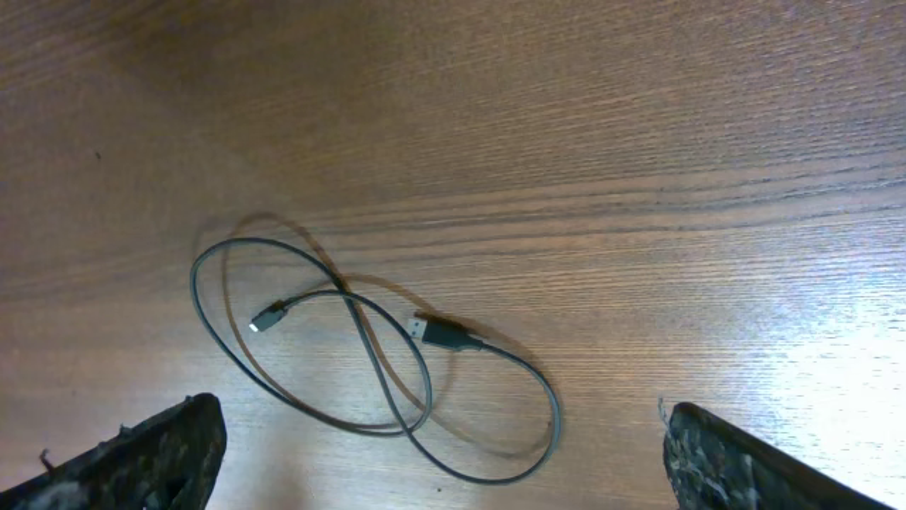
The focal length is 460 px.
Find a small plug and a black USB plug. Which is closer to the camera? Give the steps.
Small plug: pixel (272, 313), depth ≈ 33.1 cm
Black USB plug: pixel (442, 333), depth ≈ 28.6 cm
Depths: 28.6 < 33.1
Closer: black USB plug
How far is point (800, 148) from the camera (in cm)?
20.0
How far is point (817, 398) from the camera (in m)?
0.235
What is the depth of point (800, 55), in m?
0.189
